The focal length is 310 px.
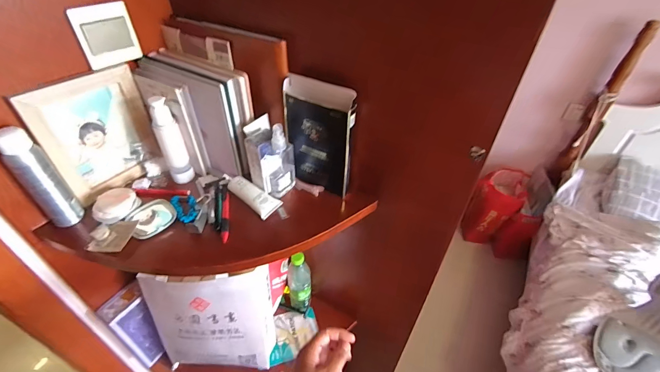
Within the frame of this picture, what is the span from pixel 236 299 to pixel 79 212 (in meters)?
0.33

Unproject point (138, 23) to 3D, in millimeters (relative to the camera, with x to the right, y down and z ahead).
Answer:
(-330, -280, 539)

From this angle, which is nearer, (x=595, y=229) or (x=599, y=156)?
(x=595, y=229)

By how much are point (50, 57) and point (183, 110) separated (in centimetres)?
18.8

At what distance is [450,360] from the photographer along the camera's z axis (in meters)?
1.56

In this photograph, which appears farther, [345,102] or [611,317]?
[611,317]

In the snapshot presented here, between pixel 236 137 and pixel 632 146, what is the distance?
176.8 cm

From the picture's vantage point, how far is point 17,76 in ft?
1.44

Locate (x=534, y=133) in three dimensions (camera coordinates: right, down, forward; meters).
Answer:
(1.091, -0.282, 1.668)

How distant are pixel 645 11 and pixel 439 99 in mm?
1446

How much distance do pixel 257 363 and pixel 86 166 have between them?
568 millimetres

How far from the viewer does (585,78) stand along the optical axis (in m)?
1.43

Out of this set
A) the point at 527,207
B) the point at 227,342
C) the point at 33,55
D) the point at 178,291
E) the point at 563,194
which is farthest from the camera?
the point at 527,207

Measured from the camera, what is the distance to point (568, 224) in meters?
1.34

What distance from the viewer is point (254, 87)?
560mm

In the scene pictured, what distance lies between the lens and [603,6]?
4.463ft

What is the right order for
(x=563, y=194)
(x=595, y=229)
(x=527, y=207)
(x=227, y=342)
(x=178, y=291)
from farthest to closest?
(x=527, y=207) > (x=563, y=194) > (x=595, y=229) > (x=227, y=342) > (x=178, y=291)

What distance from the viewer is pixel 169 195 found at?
572mm

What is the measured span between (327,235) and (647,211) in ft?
5.29

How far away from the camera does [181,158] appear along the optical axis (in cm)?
58.3

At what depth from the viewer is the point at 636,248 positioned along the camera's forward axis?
116.4 centimetres

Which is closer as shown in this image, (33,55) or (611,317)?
(33,55)

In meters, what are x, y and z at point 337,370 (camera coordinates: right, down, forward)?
(0.010, 0.249, 0.421)
